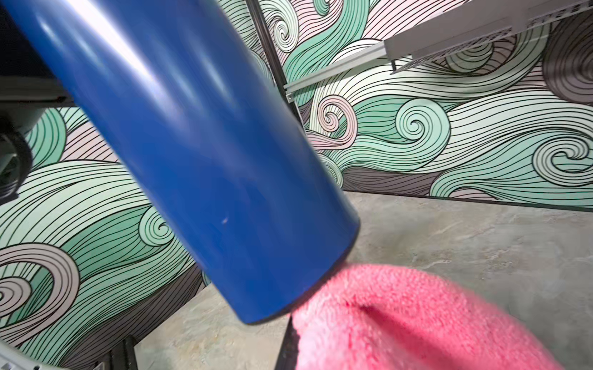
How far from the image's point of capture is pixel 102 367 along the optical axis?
0.590 meters

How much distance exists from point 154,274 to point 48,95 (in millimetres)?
679

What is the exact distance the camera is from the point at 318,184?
0.089 metres

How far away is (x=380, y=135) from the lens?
0.728 metres

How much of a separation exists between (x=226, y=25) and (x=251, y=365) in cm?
50.0

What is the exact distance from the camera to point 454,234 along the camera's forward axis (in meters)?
0.506

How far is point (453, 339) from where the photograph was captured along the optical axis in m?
0.065

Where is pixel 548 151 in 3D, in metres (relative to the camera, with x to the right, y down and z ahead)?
(0.514, -0.064, 0.461)

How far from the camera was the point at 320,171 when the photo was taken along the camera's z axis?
0.304 ft

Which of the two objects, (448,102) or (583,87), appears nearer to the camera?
(583,87)

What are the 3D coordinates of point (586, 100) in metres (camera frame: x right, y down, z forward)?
(0.512, -0.139, 0.394)

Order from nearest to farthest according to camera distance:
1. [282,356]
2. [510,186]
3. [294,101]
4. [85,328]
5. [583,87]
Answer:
[282,356], [583,87], [510,186], [85,328], [294,101]

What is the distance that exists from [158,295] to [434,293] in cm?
80.3

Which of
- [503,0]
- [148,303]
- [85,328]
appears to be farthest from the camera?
[148,303]

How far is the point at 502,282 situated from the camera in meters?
0.379

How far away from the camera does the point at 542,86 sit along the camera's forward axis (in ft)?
1.400

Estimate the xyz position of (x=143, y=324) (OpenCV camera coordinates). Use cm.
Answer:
(-41.5, 35.4, 67.8)

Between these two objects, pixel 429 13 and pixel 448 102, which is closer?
pixel 429 13

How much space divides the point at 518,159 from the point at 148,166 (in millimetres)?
683

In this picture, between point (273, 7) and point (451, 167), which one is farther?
point (273, 7)

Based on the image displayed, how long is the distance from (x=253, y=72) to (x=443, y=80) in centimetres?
60.6

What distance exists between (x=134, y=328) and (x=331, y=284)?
0.807 metres

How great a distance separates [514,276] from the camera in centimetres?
38.0
